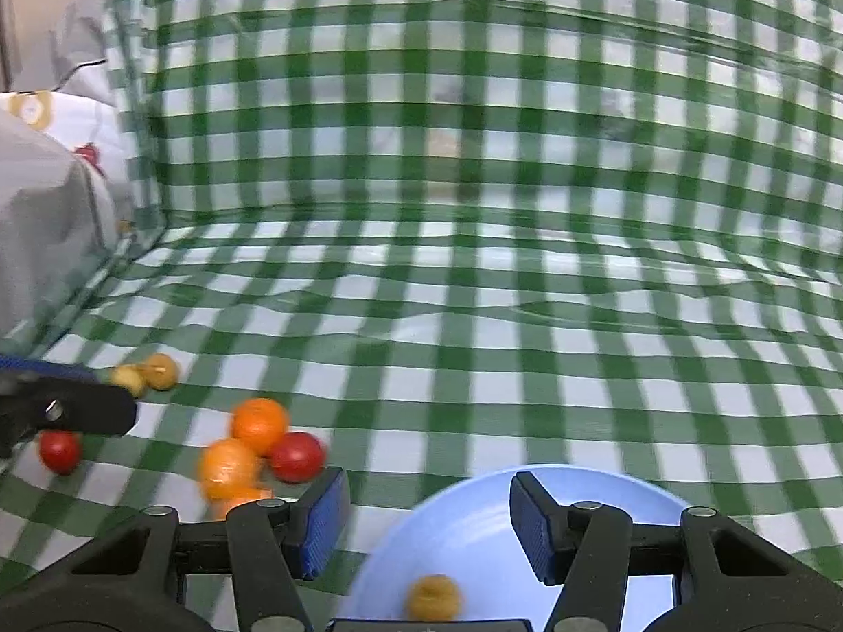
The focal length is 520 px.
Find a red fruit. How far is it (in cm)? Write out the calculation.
Position in the image: (298, 456)
Endpoints: (277, 477), (316, 438)
Span in pixels = √((316 − 277)² + (477 − 438)²) = 55 px
Physical span ≈ 3.2 cm
Depth = focal length × physical span / span in pixels = 520 × 3.2 / 55 = 30.3 cm
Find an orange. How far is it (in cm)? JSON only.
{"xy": [261, 422], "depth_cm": 29.3}
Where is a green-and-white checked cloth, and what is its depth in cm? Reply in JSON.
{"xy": [631, 186], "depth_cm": 50.6}
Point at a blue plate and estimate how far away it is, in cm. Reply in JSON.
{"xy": [459, 534], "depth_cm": 25.1}
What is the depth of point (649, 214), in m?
0.519
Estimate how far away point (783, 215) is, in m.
0.487
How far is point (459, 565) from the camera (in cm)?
24.2
